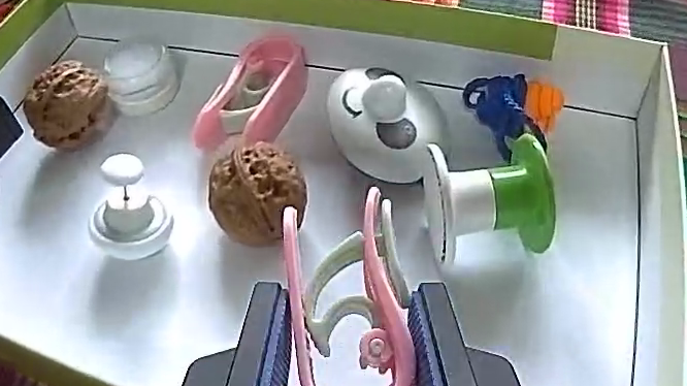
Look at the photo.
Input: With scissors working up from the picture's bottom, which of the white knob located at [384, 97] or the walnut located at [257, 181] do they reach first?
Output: the walnut
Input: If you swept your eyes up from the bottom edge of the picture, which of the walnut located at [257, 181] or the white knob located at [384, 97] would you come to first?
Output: the walnut
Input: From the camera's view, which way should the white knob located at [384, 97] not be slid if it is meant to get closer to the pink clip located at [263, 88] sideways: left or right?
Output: right
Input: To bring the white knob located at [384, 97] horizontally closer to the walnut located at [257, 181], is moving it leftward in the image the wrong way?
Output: no
